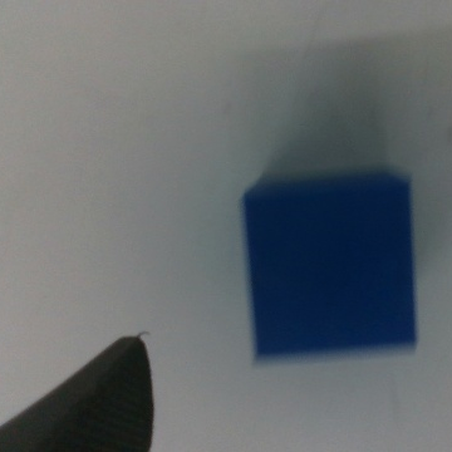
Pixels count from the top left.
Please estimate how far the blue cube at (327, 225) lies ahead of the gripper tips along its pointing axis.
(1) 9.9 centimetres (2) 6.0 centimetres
2
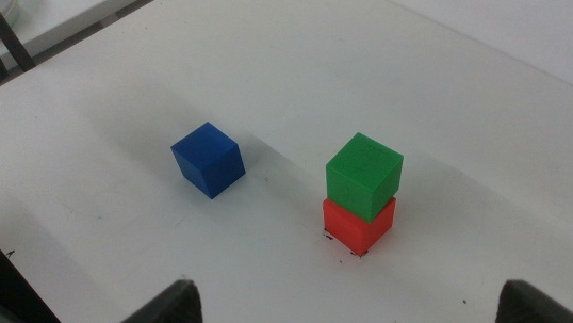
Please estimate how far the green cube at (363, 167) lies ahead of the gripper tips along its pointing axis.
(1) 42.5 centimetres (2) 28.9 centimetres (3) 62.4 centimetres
2
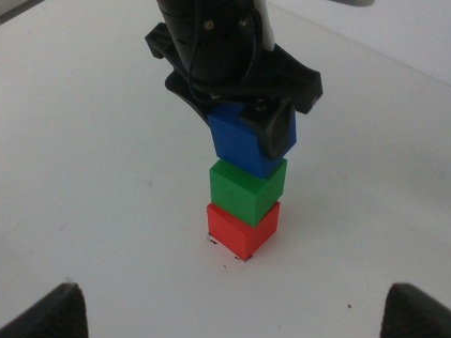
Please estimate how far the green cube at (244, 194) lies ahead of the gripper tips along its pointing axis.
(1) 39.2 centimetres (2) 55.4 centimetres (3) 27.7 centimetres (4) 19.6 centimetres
3
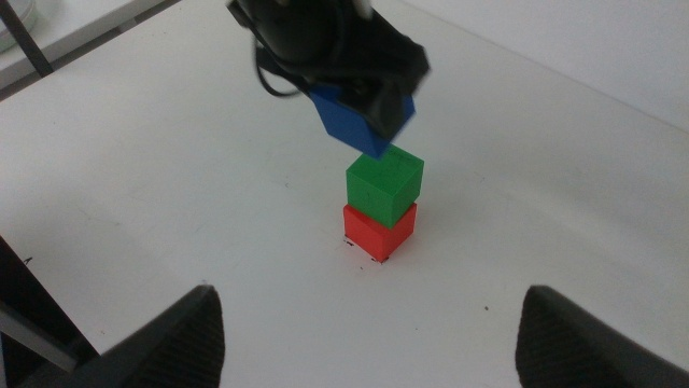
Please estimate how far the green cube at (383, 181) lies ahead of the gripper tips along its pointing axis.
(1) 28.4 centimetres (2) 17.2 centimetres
1
